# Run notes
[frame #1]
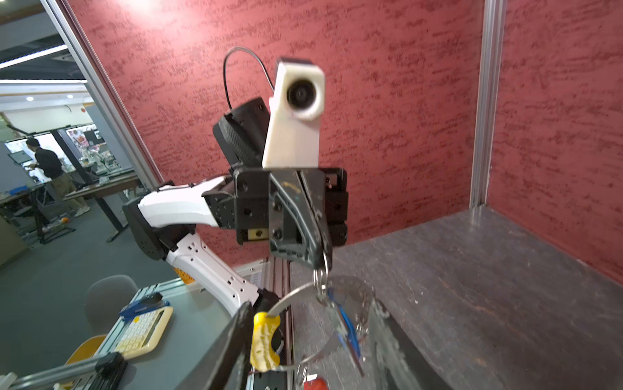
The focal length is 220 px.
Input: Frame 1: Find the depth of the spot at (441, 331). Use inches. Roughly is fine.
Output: 18
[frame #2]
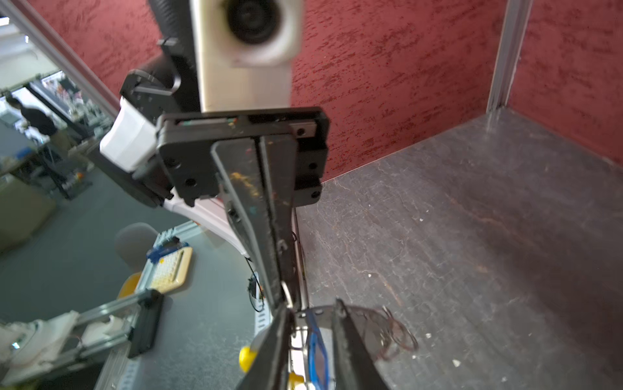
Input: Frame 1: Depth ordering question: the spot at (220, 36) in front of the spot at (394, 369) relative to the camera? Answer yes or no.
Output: no
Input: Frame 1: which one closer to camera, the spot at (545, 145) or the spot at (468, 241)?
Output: spot at (545, 145)
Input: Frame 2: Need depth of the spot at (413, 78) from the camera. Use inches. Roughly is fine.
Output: 25
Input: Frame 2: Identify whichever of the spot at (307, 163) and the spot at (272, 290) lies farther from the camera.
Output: spot at (307, 163)
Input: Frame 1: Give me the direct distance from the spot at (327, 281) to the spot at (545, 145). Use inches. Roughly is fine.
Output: 29
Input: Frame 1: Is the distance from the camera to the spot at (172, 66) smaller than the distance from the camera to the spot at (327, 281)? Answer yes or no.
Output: no
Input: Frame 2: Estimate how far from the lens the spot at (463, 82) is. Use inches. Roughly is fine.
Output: 26
